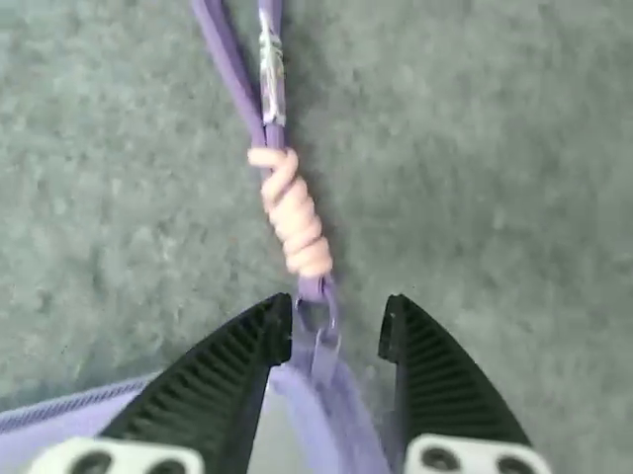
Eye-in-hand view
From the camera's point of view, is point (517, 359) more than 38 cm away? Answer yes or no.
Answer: No
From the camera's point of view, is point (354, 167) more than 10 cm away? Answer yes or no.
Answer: Yes
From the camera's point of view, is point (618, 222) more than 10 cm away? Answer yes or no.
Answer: Yes
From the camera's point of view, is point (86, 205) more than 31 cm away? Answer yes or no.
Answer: No
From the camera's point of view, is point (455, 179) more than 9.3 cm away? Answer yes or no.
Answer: Yes
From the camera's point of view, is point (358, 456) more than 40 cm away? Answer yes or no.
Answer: No
